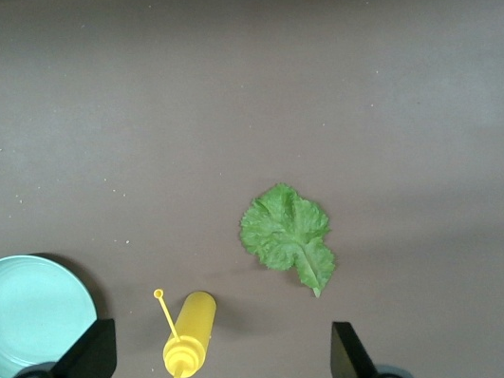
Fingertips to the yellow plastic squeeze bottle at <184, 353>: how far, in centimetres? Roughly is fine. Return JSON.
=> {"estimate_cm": 26}
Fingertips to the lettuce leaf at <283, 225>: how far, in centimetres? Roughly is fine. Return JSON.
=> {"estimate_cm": 36}
